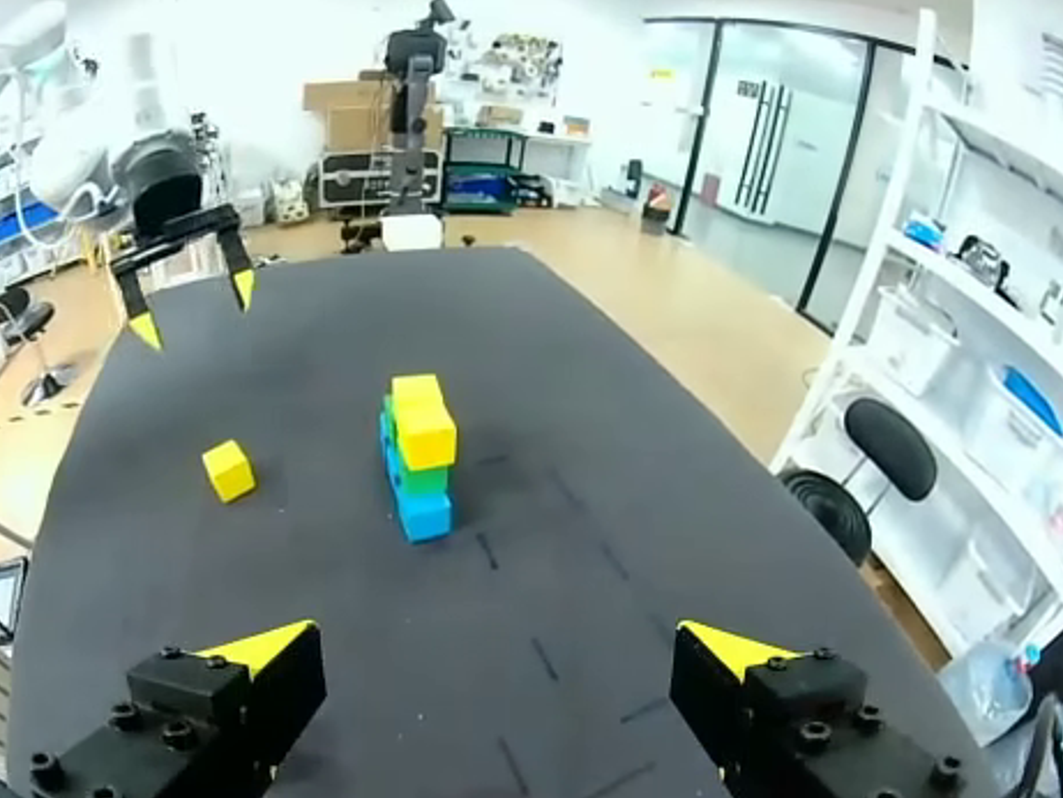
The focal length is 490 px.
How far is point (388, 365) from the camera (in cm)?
49.6
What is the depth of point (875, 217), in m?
2.377
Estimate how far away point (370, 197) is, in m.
3.190
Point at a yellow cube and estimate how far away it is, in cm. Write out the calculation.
Location: (425, 427)
Endpoints: (423, 403), (430, 470)
Apparent size = sqrt((430 - 423)^2 + (470 - 403)^2) = 67 px
Real size: about 4.2 cm
Depth = focal length * real size / apparent size = 490 * 4.2 / 67 = 30.7 cm
